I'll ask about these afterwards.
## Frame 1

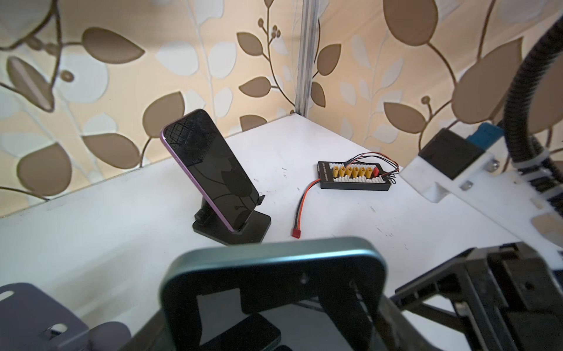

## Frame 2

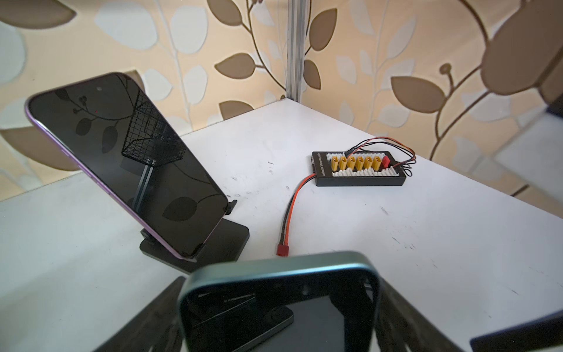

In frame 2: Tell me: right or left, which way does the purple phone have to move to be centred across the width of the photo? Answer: Right.
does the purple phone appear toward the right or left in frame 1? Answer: Left.
